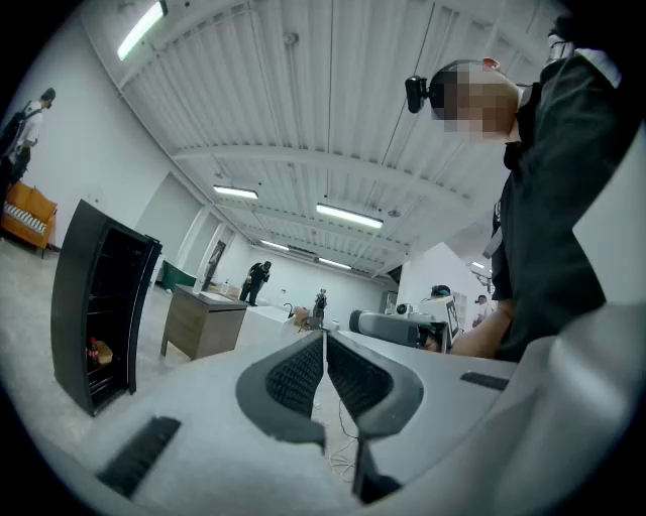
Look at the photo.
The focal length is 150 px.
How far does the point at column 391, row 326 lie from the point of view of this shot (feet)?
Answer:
0.5
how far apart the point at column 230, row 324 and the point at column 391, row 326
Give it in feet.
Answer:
5.9
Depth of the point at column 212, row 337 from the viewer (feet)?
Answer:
3.7
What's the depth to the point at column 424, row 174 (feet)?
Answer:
5.3
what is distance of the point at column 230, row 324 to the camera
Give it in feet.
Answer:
4.7
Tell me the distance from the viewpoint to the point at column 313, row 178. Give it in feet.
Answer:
7.7
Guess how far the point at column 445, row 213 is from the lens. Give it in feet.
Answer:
6.7
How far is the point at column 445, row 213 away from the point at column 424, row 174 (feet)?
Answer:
2.9
